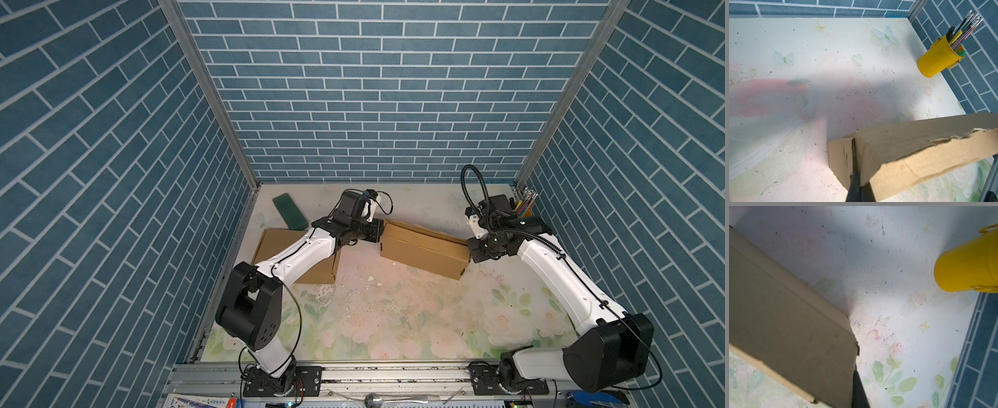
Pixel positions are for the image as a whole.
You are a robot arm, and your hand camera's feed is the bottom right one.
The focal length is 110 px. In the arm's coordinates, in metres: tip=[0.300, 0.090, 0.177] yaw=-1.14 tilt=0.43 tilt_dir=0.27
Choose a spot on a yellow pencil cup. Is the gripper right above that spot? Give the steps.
Yellow pencil cup: at (972, 263)
Where the gripper would land: (843, 331)
Offset right in the image: about 0.222 m
Offset up in the image: about 0.125 m
Image right, in the arm's axes = (cos(yaw), sin(yaw)) = (cos(-1.14), sin(-1.14)) = (0.418, -0.909)
Image up, in the arm's axes = (-sin(yaw), cos(yaw)) = (0.909, 0.418)
Move = offset right * image right + offset up * image up = 0.222 * (0.418, -0.909) + 0.125 * (0.909, 0.418) = (0.206, -0.150) m
Goal = tip + move = (0.300, 0.090) + (0.206, -0.150) = (0.506, -0.060) m
Length of the move = sqrt(0.206^2 + (-0.150)^2) = 0.255 m
Lined up (within 0.02 m)? 0.255 >= 0.02, so no
